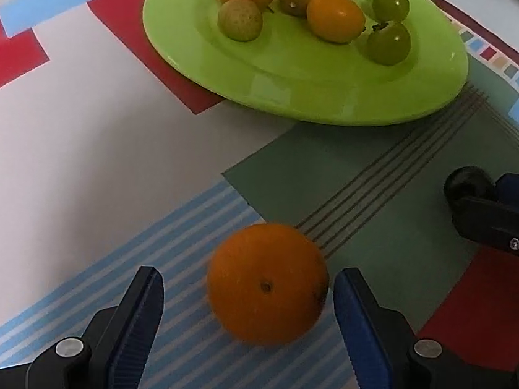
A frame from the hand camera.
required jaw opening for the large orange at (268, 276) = 0.04 m
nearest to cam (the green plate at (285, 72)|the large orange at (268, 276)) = the large orange
